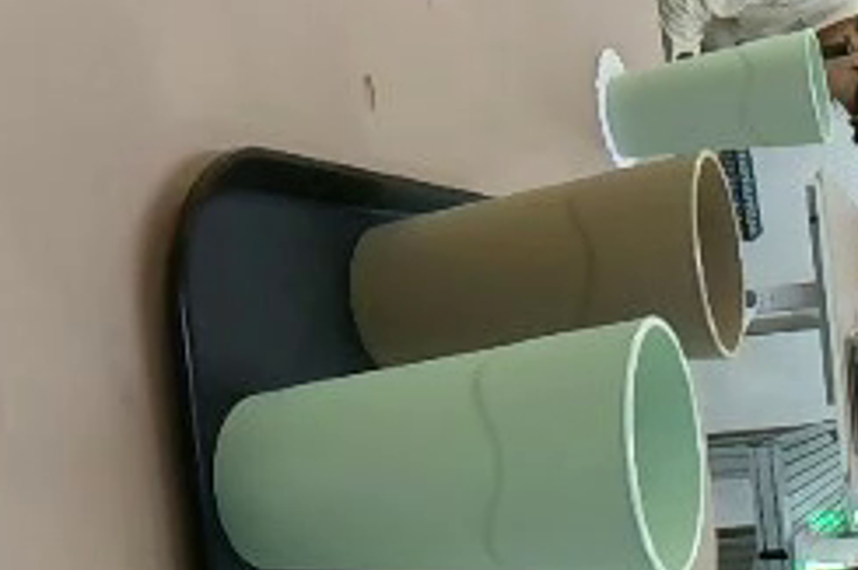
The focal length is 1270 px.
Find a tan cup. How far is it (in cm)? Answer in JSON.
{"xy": [628, 243], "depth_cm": 48.5}
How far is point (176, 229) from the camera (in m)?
0.425
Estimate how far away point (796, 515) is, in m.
2.551
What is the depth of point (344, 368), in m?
0.528
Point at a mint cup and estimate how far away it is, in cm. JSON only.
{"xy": [541, 459], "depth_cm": 38.4}
